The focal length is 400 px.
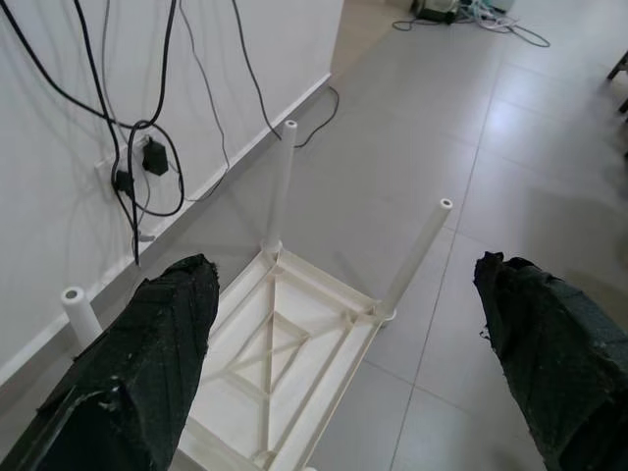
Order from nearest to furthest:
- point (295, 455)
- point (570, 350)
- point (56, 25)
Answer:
point (570, 350)
point (56, 25)
point (295, 455)

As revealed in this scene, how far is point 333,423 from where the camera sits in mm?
796

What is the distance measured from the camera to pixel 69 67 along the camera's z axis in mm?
545

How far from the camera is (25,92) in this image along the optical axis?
0.506 m

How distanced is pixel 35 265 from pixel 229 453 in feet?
1.528

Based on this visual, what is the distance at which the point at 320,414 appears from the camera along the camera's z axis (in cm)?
80.1

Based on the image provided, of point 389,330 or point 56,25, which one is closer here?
point 56,25

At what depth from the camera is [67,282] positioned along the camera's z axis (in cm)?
74.3

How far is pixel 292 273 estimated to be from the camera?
1008mm

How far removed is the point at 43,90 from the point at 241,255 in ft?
1.881

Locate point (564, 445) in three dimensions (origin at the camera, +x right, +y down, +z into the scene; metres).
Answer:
(0.044, 0.037, 0.070)

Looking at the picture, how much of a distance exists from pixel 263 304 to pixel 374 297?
27.8 centimetres

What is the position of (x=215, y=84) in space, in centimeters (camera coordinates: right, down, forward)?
(-21.7, -33.6, 89.2)

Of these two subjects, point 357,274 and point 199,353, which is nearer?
point 199,353

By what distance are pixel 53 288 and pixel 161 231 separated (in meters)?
0.273

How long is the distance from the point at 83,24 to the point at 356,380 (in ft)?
2.572

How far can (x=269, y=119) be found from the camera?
1235mm

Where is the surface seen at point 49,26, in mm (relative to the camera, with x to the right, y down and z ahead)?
(-324, -259, 495)

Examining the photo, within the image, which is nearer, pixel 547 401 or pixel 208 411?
pixel 547 401

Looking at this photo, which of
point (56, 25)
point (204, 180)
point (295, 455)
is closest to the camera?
point (56, 25)

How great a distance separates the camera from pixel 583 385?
0.217 feet

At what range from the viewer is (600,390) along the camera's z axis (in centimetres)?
6.3
